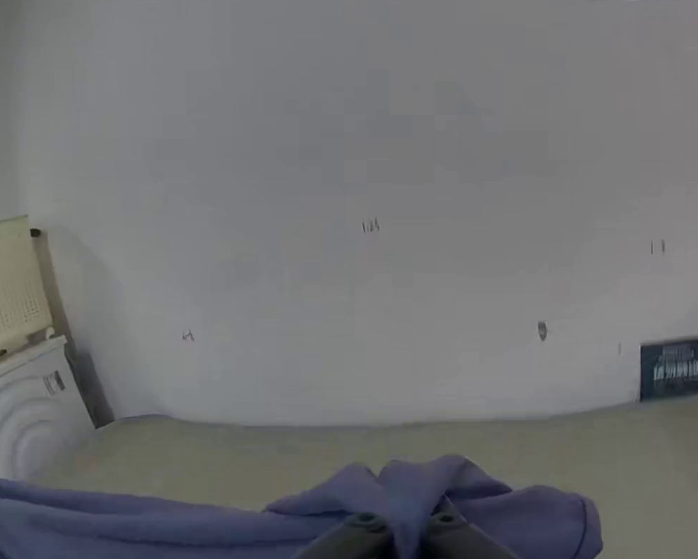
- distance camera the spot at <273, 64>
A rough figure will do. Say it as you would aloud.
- ninety centimetres
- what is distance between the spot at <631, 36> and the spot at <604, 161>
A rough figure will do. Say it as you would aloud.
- twenty-nine centimetres
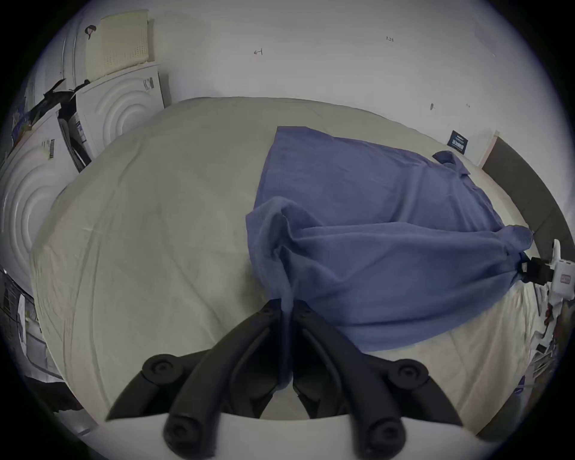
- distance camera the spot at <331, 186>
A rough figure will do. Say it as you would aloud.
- twenty centimetres
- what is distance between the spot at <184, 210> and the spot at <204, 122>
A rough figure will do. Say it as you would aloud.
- thirty-six centimetres
